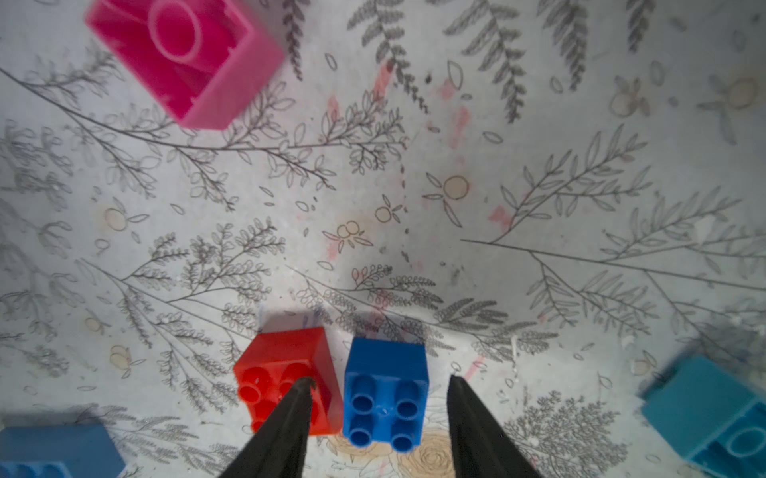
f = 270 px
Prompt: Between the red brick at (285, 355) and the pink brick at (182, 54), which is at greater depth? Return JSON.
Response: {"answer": "red brick"}

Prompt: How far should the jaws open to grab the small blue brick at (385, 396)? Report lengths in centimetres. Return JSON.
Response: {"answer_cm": 3.1}

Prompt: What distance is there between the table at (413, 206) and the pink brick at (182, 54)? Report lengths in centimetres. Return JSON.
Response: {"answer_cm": 7.9}

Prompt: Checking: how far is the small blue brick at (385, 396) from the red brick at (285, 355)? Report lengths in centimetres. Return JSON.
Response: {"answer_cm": 4.1}

